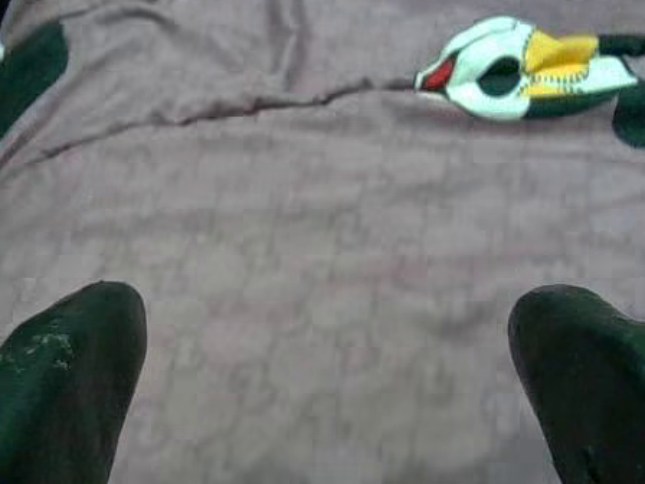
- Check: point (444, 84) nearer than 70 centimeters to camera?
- yes
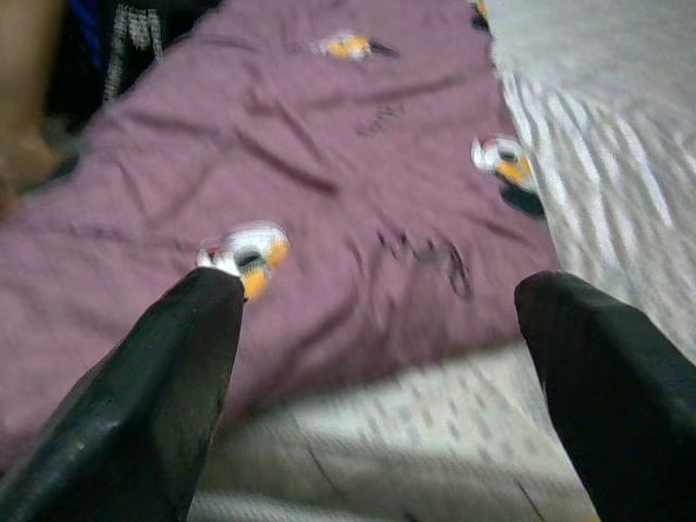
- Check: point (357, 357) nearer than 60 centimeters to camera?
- yes
